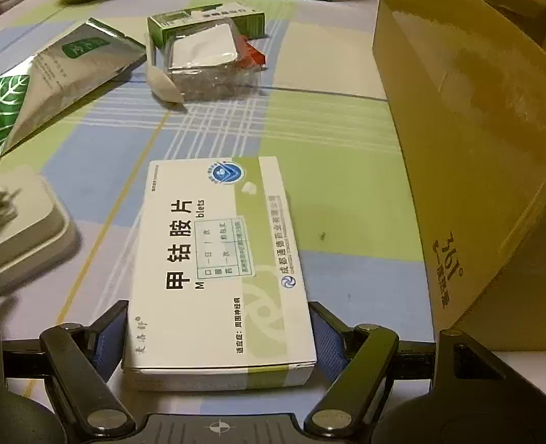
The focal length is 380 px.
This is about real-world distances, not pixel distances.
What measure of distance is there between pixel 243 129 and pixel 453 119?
152 mm

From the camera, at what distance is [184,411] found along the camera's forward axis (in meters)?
0.13

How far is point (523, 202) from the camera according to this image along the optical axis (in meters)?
0.11

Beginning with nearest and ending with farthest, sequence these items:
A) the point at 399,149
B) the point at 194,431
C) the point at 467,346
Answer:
the point at 194,431, the point at 467,346, the point at 399,149

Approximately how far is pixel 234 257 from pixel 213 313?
0.082 ft

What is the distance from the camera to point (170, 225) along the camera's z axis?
5.93 inches

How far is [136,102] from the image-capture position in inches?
11.45

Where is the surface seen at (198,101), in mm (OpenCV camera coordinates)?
(-59, -97, 295)

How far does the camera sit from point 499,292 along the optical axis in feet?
0.41

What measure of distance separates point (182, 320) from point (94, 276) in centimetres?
8.0

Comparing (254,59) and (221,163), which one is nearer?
(221,163)

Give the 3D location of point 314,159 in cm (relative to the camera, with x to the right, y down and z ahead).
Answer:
(2.8, -4.1, 25.3)

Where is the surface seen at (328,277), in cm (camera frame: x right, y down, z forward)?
(2.8, 2.7, 19.0)

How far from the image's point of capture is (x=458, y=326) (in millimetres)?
147

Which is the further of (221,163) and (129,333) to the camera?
(221,163)

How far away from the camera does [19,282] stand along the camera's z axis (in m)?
0.17

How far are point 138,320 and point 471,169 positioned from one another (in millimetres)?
144

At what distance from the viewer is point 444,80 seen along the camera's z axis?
179 millimetres

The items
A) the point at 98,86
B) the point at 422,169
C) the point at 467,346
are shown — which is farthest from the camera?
the point at 98,86

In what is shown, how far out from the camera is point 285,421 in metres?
0.06

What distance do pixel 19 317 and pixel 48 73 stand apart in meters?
0.20

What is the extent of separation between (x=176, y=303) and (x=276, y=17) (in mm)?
421

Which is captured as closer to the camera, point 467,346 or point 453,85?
point 467,346
